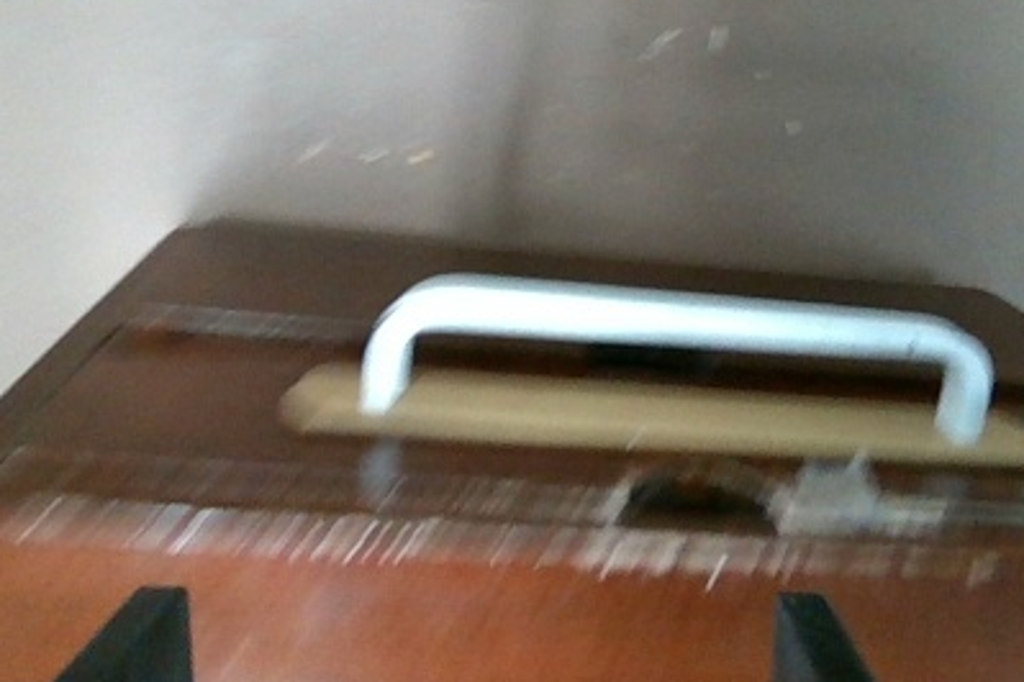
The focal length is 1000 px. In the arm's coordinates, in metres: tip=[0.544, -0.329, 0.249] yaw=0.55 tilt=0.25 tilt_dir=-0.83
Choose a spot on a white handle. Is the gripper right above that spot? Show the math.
White handle: at (442, 303)
Where the gripper would land: (475, 374)
Error right in the picture ≈ -0.008 m
Error up in the picture ≈ 0.022 m
Picture right, in the arm's axes = (cos(yaw), sin(yaw)) = (cos(0.55), sin(0.55)) = (0.853, 0.523)
Picture up, in the arm's axes = (-sin(yaw), cos(yaw)) = (-0.523, 0.853)
Move = error right * picture right + error up * picture up = -0.008 * (0.853, 0.523) + 0.022 * (-0.523, 0.853) = (-0.018, 0.015) m
Goal = tip + move = (0.544, -0.329) + (-0.018, 0.015) = (0.526, -0.314) m
Distance to move = sqrt((-0.018)^2 + 0.015^2) = 0.023 m
Lined up (within 0.02 m)? 0.023 >= 0.02, so no
